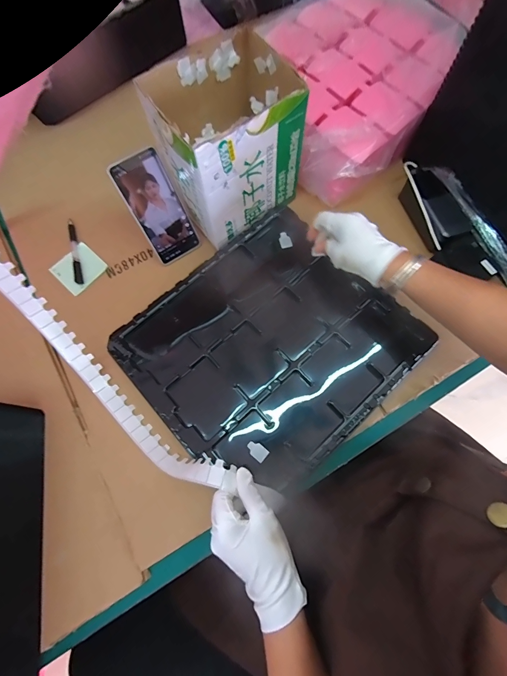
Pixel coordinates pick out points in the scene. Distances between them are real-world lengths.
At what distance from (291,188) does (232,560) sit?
547 mm

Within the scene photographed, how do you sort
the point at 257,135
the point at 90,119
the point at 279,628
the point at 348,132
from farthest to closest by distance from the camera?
1. the point at 90,119
2. the point at 348,132
3. the point at 257,135
4. the point at 279,628

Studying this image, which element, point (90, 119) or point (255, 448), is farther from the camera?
point (90, 119)

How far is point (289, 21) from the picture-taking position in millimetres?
592

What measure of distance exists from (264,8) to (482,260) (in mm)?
771

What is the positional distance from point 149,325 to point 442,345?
44.8 cm

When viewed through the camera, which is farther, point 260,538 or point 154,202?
point 154,202

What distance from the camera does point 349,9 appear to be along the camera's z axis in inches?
23.28

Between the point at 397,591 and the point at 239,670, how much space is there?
335 millimetres

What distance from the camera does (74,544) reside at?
480 millimetres

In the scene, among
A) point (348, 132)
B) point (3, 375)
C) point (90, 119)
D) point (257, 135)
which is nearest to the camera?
point (257, 135)

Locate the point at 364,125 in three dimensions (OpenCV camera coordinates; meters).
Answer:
(0.161, -0.310, 0.476)

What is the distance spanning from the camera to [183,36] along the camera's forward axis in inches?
28.27

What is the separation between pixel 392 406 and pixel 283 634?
30.8 cm

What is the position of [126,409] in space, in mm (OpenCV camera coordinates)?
(-191, 108, 490)

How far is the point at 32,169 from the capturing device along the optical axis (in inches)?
24.42

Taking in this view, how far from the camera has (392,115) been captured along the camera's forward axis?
51.4cm

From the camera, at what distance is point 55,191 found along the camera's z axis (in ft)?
1.992

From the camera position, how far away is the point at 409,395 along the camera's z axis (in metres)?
0.489

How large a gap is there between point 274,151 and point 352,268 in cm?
20.1

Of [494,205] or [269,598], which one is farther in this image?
[494,205]

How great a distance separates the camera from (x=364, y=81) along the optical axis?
542 mm

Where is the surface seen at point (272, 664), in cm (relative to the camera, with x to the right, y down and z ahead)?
(2.0, 33.6, 33.6)
